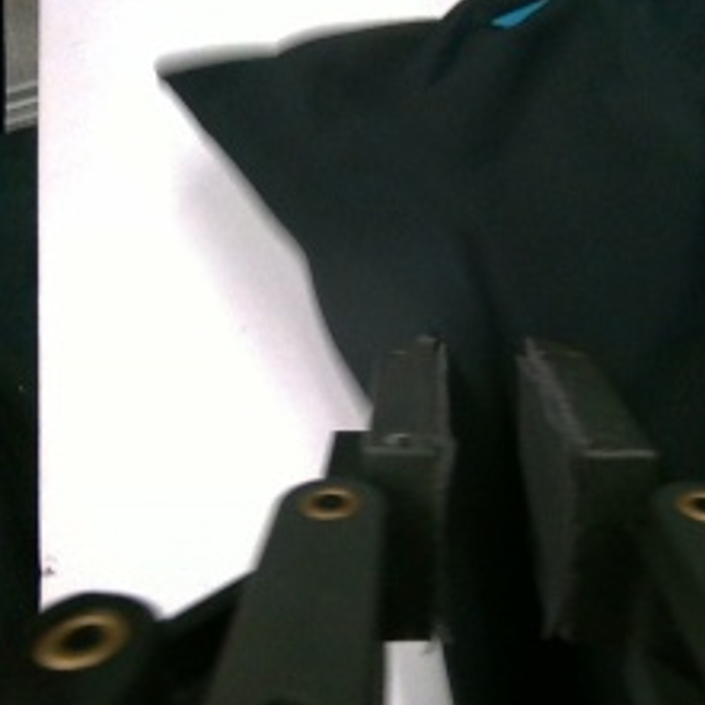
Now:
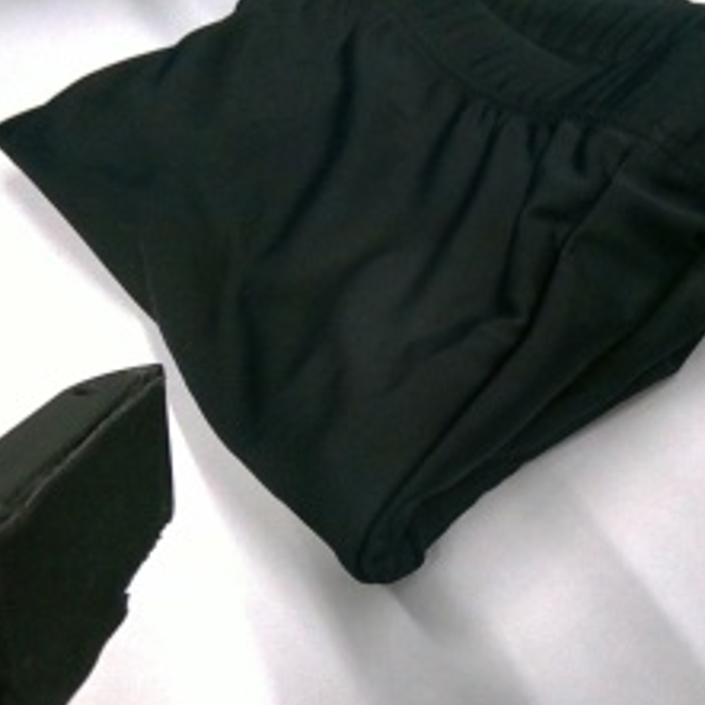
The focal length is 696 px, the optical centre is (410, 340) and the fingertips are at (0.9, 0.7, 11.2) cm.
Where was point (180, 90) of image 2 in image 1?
[462, 100]
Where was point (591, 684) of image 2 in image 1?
out of view
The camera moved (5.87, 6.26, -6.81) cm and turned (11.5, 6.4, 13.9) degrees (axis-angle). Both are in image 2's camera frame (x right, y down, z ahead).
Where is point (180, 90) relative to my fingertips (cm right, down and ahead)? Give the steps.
Match in image 1: (462, 100)
Lens distortion: small
With the camera's turn undone = (462, 100) rotated by (-11.5, -6.4, -13.9) degrees = (344, 251)
Parallax in x = 344 - 180 = 164 px
Pixels from centre = 344 - 410 = -66 px
Depth = (focal length * move right - pixels from centre * move ahead) / parallax = (696 * 5.87 - (-66) * (-6.81)) / 164 = (4085.52 - 449.46) / 164 = 3636.06 / 164 = 22.2 cm
Right of the camera = (x - centre x) * depth / focal length = (180 - 410) * 22.2 / 696 = -7.3 cm
Down from the camera = (y - centre y) * depth / focal length = (90 - 340) * 22.2 / 696 = -8.0 cm
From the fingertips = (right, down, depth) - fingertips = (-7.3, -8.0, 22.2) - (0.9, 0.7, 11.2) = (-8.2, -8.7, 11.0) cm
Would the fingertips close on that exact spot? no
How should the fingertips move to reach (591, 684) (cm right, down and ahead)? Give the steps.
Match in image 1: out of view, so can't triangulate
Estimated depth: about 12.2 cm
Right of the camera = (x - centre x) * depth / focal length = (591 - 410) * 12.2 / 696 = 3.2 cm
Down from the camera = (y - centre y) * depth / focal length = (684 - 340) * 12.2 / 696 = 6.0 cm
From the fingertips = (right, down, depth) - fingertips = (3.2, 6.0, 12.2) - (0.9, 0.7, 11.2) = (2.3, 5.3, 1.0) cm
Would the fingertips close on that exact spot? no
